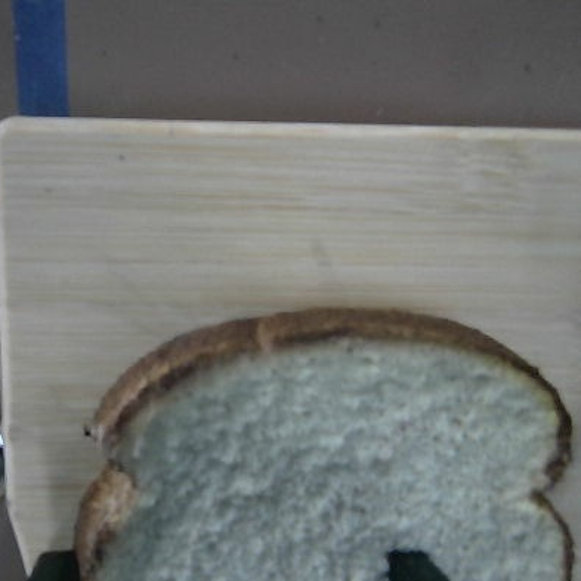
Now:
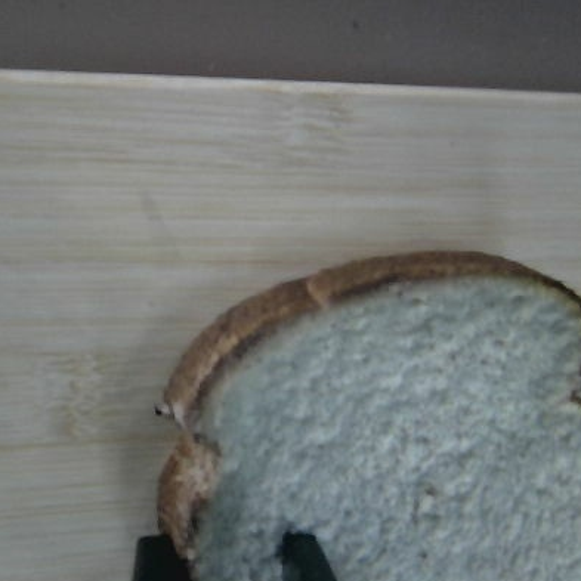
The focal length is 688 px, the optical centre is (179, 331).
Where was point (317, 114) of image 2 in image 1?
[494, 161]
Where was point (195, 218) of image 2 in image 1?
[365, 264]
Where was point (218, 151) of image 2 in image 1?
[391, 198]
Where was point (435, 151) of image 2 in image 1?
out of view
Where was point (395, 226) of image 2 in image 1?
[570, 274]
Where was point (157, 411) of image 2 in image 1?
moved
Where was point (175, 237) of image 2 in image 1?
[343, 283]
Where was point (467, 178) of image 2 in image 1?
out of view
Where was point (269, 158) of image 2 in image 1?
[443, 205]
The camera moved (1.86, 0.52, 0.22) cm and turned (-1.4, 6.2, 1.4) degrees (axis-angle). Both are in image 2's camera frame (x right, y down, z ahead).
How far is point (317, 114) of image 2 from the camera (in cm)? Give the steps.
Same point in image 1: (494, 161)
Lens distortion: small
With the camera's turn undone = (494, 161) rotated by (1.4, -6.2, -1.4) degrees = (405, 144)
Disparity in x = 405 - 317 = 88 px
Pixels from centre = 405 - 179 = 226 px
Depth = (focal length · move right - pixels from centre · move ahead) / disparity = (688 · 1.86 - 226 · 0.22) / 88 = (1279.68 - 49.72) / 88 = 1229.96 / 88 = 14.0 cm
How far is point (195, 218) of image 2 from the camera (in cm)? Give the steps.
Same point in image 1: (365, 264)
Lens distortion: small
With the camera's turn undone = (365, 264) rotated by (1.4, -6.2, -1.4) degrees = (286, 245)
Disparity in x = 286 - 195 = 91 px
Pixels from centre = 286 - 179 = 107 px
Depth = (focal length · move right - pixels from centre · move ahead) / disparity = (688 · 1.86 - 107 · 0.22) / 91 = (1279.68 - 23.54) / 91 = 1256.14 / 91 = 13.8 cm
